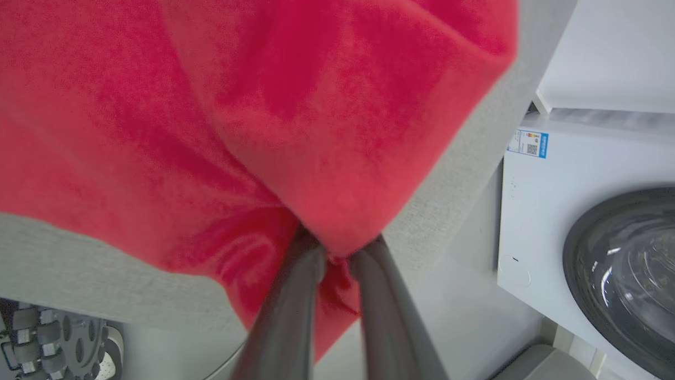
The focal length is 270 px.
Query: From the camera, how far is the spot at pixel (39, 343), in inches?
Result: It's about 10.9in away.
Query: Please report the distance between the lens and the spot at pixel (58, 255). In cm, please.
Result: It's 12.2cm away.
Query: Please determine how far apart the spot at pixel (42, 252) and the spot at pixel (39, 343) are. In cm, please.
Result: I get 28.8cm.
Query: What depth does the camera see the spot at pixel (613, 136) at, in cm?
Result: 60.5cm from the camera.
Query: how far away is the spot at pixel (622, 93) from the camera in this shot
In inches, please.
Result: Its depth is about 23.8in.
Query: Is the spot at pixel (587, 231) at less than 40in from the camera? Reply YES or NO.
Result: YES
